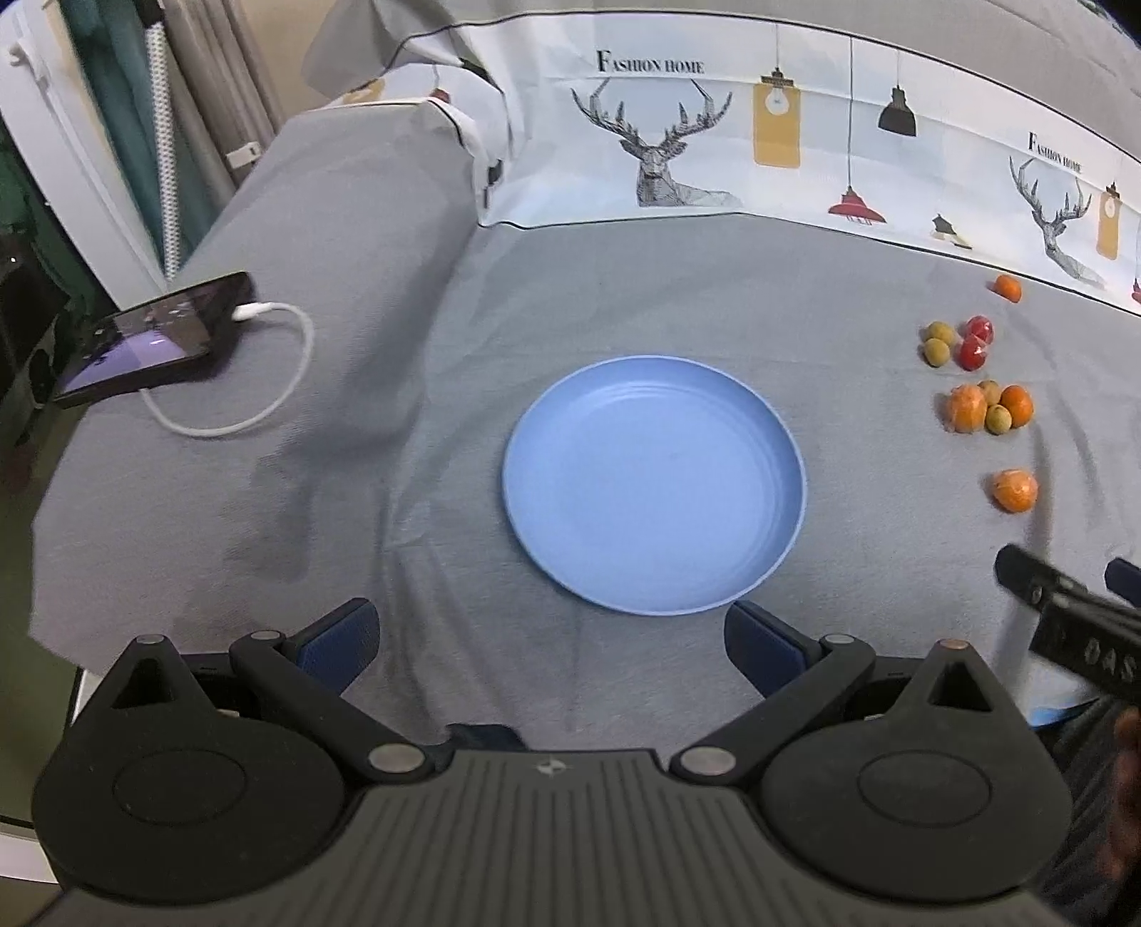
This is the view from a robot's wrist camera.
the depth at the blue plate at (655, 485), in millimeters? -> approx. 353mm
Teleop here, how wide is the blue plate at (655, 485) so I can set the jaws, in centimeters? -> approx. 20.0cm
